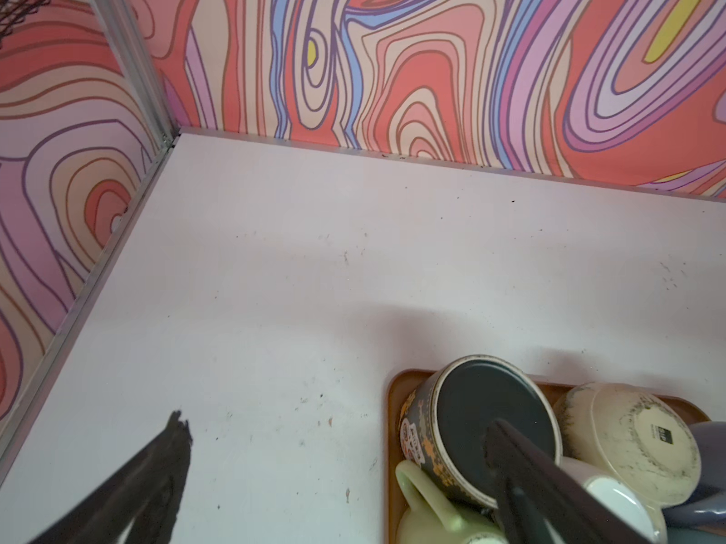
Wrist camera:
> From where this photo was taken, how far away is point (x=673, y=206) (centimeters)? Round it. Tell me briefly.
Somewhere near 58 centimeters.
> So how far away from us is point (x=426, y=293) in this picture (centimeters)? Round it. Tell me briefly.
Point (x=426, y=293) sits about 43 centimeters away.
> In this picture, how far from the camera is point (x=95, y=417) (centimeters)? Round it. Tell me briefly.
Estimated at 29 centimeters.
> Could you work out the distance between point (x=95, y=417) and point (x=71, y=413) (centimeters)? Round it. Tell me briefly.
Close to 3 centimeters.
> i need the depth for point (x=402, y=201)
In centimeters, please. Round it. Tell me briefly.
I'd say 50 centimeters.
